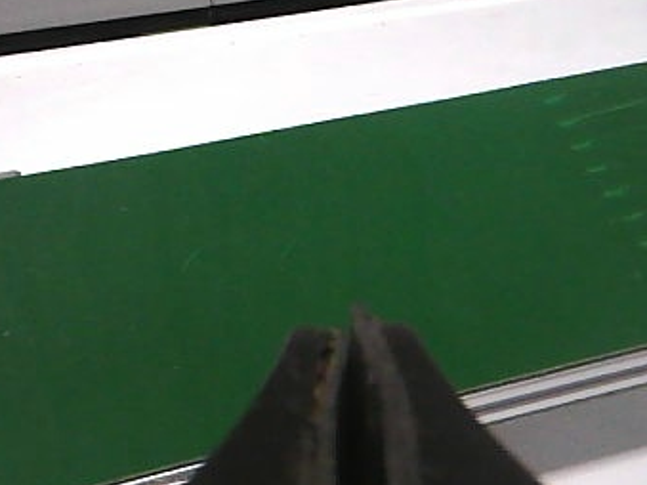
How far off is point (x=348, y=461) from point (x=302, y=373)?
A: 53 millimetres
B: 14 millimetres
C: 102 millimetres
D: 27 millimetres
B
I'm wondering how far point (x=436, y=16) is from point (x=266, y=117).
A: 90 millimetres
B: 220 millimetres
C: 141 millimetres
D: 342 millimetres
C
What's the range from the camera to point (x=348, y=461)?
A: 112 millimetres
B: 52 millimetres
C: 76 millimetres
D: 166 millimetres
A
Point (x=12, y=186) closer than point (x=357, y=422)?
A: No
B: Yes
A
